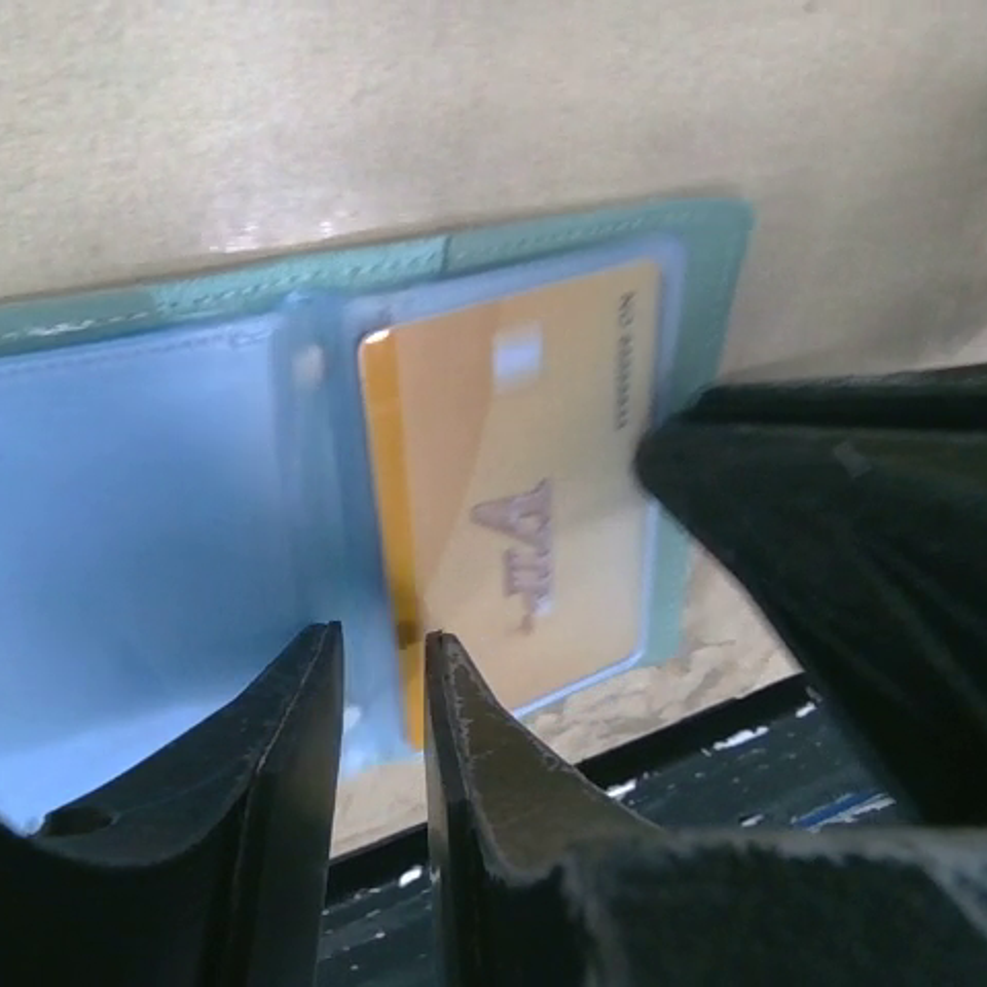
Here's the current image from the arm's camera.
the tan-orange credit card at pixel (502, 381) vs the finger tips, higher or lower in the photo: higher
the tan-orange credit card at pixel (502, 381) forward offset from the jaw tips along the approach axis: 3.2 cm
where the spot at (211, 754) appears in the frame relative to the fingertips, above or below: below
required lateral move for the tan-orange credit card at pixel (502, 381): right
